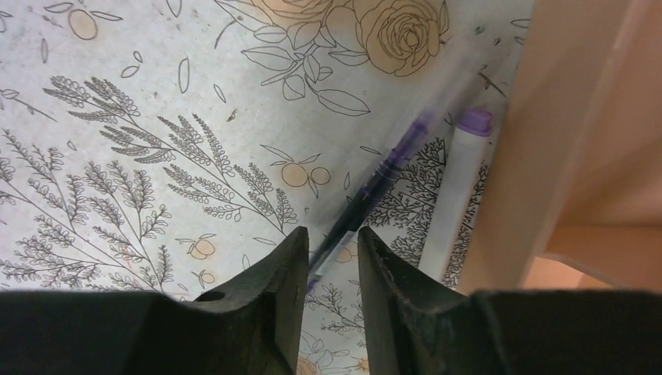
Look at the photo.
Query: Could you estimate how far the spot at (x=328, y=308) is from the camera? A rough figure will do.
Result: about 0.18 meters
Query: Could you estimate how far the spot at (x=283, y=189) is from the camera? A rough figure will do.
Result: about 0.15 meters
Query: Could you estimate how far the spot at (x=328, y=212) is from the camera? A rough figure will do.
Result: about 0.15 meters
